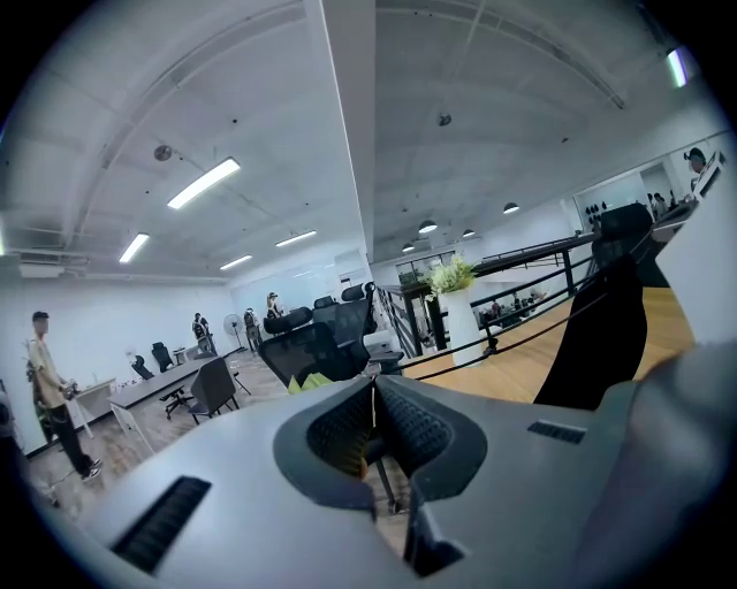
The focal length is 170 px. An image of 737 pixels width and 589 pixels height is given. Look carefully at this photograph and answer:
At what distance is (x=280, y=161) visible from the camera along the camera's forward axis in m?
2.444

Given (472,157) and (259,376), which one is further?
(472,157)

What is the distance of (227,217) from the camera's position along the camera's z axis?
324.1 cm

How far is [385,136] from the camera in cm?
239.0

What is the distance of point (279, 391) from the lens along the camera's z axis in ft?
6.655

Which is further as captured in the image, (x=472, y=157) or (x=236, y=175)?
(x=472, y=157)

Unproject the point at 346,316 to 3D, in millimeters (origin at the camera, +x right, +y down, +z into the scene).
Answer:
(-260, 256, 1840)

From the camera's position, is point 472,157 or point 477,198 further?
point 477,198

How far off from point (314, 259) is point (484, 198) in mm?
6086

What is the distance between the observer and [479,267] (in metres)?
1.015

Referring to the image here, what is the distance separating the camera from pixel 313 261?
5.265 m

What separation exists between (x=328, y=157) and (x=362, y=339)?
3293 millimetres

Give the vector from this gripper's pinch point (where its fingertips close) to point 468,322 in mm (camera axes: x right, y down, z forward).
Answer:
(278, 34, 358)

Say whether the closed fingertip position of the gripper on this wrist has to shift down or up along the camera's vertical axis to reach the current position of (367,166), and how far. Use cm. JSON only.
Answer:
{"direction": "up", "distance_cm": 125.9}

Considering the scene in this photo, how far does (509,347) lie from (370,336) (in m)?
1.859

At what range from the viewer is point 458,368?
0.462 meters

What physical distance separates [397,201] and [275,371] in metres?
5.034

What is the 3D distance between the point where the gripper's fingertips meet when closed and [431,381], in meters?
0.431

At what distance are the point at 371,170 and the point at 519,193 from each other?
604.7cm

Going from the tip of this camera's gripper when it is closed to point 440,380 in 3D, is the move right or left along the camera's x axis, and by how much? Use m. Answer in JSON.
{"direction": "right", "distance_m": 0.190}

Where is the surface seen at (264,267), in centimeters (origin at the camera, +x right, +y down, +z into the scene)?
(-338.2, -82.1, 502.3)

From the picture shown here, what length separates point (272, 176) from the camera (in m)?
2.726

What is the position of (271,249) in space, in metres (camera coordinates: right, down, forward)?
(-3.173, -1.415, 5.048)

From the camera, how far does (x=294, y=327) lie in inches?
45.26

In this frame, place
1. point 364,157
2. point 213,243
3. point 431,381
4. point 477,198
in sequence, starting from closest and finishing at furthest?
point 431,381 < point 364,157 < point 213,243 < point 477,198

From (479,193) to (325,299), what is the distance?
5743 millimetres

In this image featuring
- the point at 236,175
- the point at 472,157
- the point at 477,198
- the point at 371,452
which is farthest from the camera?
the point at 477,198
